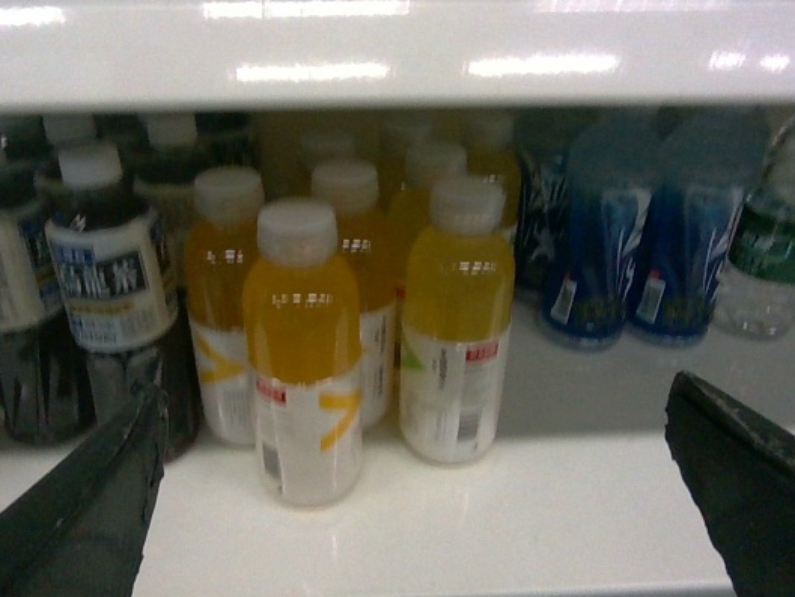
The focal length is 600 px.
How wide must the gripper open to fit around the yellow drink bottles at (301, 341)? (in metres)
My estimate is 0.060 m.
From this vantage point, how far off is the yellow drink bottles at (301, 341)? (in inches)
The depth is 12.0 in.
